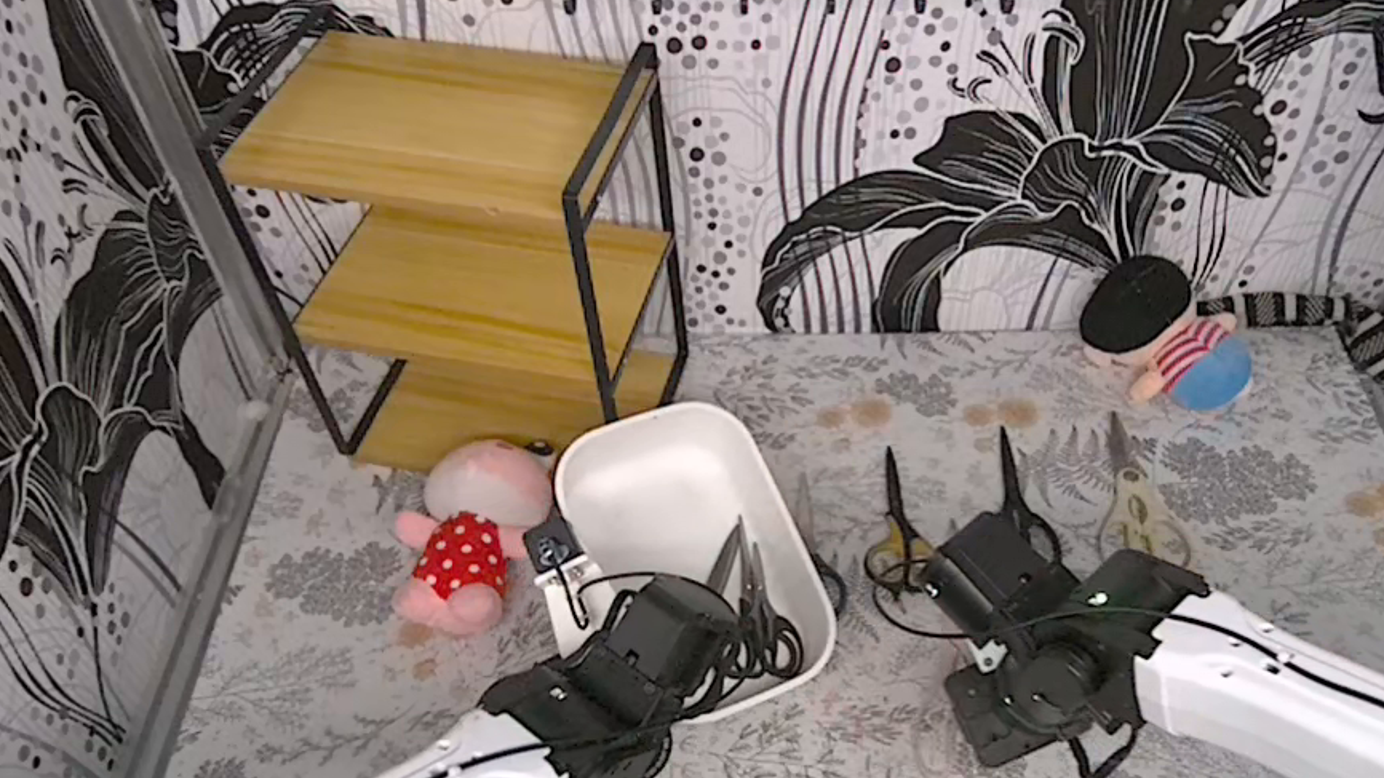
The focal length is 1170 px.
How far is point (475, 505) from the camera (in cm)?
101.1
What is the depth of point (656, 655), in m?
0.658
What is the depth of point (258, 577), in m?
1.057
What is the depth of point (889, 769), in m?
0.934
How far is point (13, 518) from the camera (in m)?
0.861
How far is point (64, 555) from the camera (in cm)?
92.4
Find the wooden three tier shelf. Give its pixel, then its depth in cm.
(446, 248), 106.8 cm
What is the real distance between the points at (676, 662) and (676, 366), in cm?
57.1
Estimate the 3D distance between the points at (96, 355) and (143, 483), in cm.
12.9
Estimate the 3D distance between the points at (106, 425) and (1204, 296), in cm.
105.7
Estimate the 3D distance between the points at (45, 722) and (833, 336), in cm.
80.0
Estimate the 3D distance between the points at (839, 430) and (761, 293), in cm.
18.2
